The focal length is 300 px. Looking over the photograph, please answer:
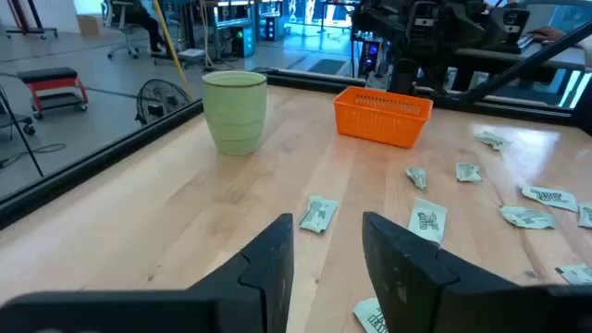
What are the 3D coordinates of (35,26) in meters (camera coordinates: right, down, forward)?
(-4.470, -2.442, 5.052)

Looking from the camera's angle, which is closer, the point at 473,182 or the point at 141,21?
the point at 473,182

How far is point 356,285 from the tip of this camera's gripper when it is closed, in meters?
0.162

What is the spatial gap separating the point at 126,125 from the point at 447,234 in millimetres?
2916

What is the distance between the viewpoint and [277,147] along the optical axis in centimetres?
45.5

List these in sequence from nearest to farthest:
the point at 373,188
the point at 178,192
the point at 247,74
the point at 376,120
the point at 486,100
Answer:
1. the point at 178,192
2. the point at 373,188
3. the point at 247,74
4. the point at 376,120
5. the point at 486,100

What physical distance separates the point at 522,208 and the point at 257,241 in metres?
0.381

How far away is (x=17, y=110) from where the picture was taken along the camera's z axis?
263.9 centimetres

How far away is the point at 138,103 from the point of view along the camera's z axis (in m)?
1.804

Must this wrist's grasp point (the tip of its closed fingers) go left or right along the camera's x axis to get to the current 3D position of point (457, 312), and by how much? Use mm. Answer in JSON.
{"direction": "right", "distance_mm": 18}

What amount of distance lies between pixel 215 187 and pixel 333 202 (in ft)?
0.459

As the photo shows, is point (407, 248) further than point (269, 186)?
No

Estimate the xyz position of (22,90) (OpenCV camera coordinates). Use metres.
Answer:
(-2.840, -0.821, 3.055)

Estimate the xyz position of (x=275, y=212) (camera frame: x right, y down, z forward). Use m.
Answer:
(-0.025, 0.046, 0.323)

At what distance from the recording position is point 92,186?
13.67 inches

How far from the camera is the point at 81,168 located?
35.4 centimetres

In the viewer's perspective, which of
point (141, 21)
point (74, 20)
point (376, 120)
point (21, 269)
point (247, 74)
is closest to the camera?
point (21, 269)

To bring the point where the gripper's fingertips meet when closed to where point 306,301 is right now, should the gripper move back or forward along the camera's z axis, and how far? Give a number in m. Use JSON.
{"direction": "forward", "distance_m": 0.122}

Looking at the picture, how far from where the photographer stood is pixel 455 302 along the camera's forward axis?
54 millimetres

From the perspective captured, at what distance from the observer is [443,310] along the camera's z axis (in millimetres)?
57

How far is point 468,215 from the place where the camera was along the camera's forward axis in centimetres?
33.3

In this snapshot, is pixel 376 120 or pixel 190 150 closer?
pixel 190 150

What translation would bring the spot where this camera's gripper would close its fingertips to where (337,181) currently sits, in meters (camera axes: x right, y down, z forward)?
(0.039, -0.004, 0.271)

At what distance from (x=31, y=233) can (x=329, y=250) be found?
11.05 inches

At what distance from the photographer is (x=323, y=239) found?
0.291 meters

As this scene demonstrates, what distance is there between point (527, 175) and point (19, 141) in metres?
3.122

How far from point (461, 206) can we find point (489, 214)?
30 millimetres
